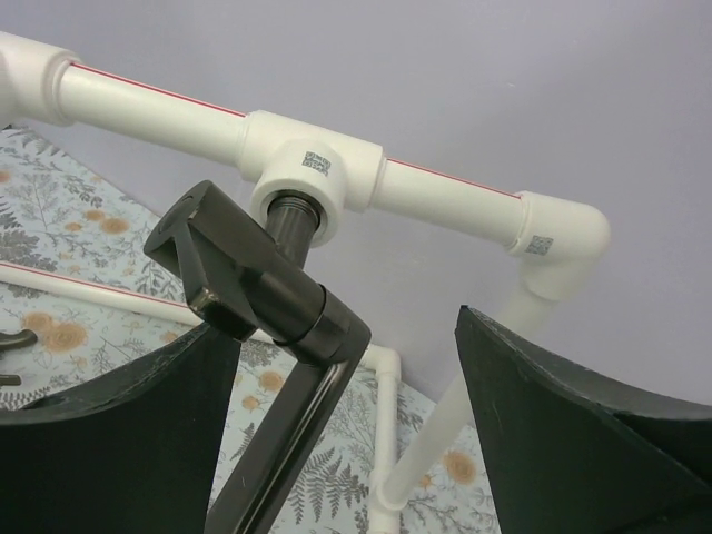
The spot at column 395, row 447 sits 50.7 cm from the camera.
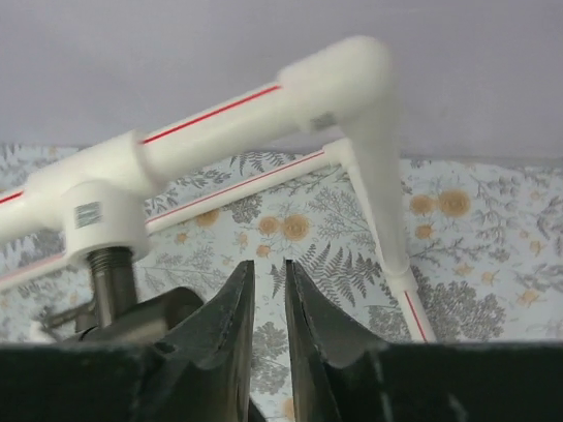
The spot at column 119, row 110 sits 63.7 cm from the camera.
